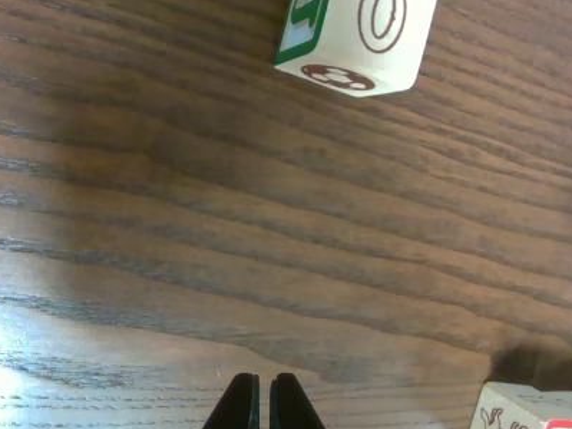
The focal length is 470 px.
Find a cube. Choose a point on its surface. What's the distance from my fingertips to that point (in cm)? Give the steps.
Where the fingertips would meet: at (256, 397), depth ~ 9.5 cm
Cube: at (359, 15), depth ~ 11.6 cm
Ahead = object depth - fingertip depth = 11.6 - 9.5 = 2.1 cm
Right of the fingertips ~ 2.5 cm
Down from the fingertips ~ -8.8 cm
Total distance = sqrt(ahead**2 + right**2 + down**2) = sqrt(2.1**2 + 2.5**2 + (-8.8)**2) = 9.4 cm
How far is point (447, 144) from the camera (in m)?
0.168
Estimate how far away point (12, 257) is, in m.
0.124
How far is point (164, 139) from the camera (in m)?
0.133
